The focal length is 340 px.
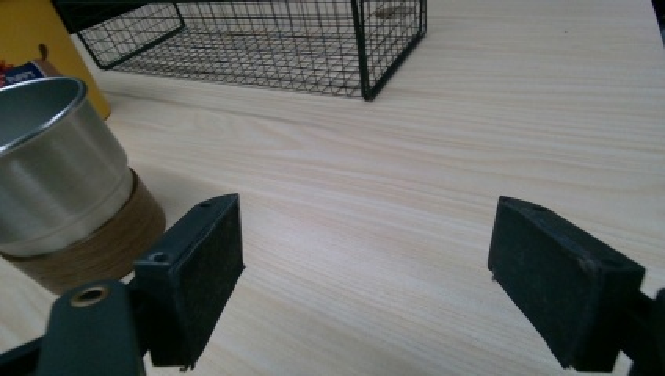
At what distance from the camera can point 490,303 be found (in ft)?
0.451

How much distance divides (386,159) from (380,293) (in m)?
0.092

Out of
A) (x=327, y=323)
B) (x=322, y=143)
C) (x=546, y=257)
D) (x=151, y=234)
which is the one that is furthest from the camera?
(x=322, y=143)

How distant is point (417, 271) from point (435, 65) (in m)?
0.210

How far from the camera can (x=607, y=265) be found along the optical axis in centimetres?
6.1

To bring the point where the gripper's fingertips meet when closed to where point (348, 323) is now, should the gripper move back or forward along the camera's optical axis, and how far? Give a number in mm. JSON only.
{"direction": "forward", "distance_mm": 29}

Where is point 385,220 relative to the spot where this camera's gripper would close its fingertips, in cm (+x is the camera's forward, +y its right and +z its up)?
(6.5, 1.9, -0.8)

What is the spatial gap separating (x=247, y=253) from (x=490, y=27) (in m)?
0.323

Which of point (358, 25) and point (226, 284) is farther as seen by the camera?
point (358, 25)

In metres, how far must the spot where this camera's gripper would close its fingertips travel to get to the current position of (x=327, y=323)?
0.058

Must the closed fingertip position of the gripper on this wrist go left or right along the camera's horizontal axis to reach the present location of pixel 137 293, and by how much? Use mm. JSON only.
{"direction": "left", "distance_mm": 46}

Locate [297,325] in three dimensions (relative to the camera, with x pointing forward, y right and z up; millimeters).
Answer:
(144, -15, -58)

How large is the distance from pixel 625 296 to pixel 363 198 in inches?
5.34

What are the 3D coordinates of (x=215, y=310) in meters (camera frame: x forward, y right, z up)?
(0.079, -0.027, -0.029)

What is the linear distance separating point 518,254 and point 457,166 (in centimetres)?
12.1

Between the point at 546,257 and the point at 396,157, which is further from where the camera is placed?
the point at 396,157

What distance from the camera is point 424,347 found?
13.0cm

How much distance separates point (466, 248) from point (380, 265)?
4.1 cm

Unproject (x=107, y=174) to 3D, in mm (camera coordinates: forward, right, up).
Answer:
(157, -104, 7)

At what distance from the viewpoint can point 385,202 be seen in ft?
0.611

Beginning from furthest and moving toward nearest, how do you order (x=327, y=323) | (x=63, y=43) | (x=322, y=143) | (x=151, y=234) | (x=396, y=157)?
(x=63, y=43)
(x=322, y=143)
(x=396, y=157)
(x=151, y=234)
(x=327, y=323)

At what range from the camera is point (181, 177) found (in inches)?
9.20

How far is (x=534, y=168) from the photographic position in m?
0.187

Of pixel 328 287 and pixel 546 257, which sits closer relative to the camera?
pixel 546 257

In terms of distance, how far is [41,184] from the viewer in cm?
13.2

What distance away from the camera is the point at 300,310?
148 millimetres

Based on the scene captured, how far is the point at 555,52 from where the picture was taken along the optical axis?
0.278 m
